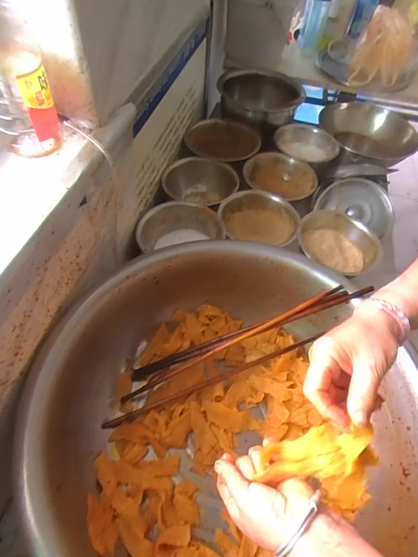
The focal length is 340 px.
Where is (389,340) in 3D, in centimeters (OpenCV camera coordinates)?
(16.9, 5.8, 32.1)

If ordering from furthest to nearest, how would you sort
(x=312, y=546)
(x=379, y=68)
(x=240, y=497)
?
1. (x=379, y=68)
2. (x=240, y=497)
3. (x=312, y=546)

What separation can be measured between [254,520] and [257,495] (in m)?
0.021

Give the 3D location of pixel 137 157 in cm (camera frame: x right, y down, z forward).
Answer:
(-14.5, -24.3, 69.2)

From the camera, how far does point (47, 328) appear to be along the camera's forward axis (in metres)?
0.478

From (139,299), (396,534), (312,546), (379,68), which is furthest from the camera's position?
(379,68)

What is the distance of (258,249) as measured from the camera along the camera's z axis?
0.610 m

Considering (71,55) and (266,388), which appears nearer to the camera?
(71,55)

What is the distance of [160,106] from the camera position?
0.721m

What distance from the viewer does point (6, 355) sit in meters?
0.411

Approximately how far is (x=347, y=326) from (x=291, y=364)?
30.2 cm

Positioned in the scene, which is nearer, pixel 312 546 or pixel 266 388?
pixel 312 546

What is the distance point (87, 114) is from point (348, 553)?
58.2 cm

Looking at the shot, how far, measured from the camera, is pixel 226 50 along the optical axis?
1194mm

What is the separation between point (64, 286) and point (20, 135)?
0.203 meters

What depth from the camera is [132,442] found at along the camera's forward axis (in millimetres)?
542

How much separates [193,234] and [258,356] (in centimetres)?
34.1

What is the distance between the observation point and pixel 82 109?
48.6 centimetres

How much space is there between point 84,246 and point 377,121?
1.065 m

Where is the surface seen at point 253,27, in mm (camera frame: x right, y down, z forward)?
(150, -844, 1155)

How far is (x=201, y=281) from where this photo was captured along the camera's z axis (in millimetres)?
646

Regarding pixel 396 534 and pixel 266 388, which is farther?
pixel 266 388

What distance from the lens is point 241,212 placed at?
2.724 feet
